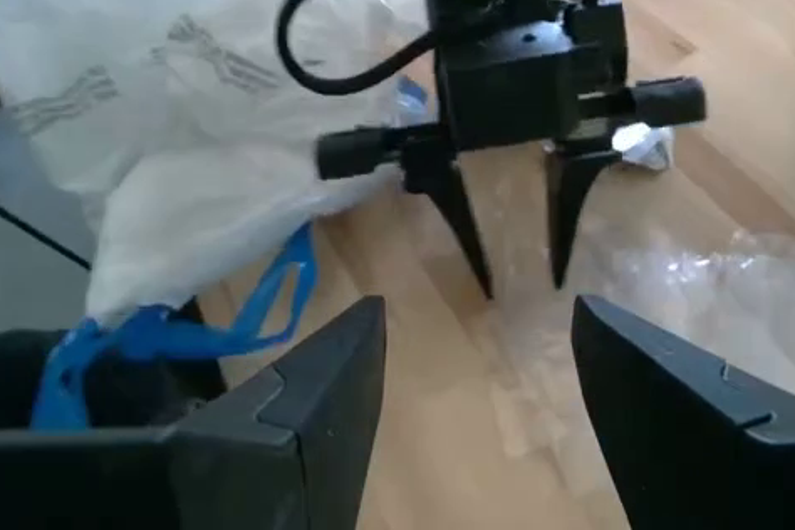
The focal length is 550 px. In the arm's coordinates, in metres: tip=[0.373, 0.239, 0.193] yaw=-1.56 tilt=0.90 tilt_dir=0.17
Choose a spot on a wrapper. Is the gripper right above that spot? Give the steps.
Wrapper: at (752, 304)
Going straight down, the gripper lands at: (532, 456)
Gap right in the picture ≈ 0.129 m
Gap up in the picture ≈ 0.078 m
Picture right, in the arm's axes = (cos(yaw), sin(yaw)) = (cos(-1.56), sin(-1.56)) = (0.011, -1.000)
Picture up, in the arm's axes = (-sin(yaw), cos(yaw)) = (1.000, 0.011)
Move = gap right · picture right + gap up · picture up = 0.129 · (0.011, -1.000) + 0.078 · (1.000, 0.011) = (0.079, -0.128) m
Target = tip + move = (0.373, 0.239) + (0.079, -0.128) = (0.452, 0.111) m
Length of the move = √(0.079² + (-0.128)²) = 0.150 m
Lined up (within 0.02 m)? 0.150 ≥ 0.02, so no
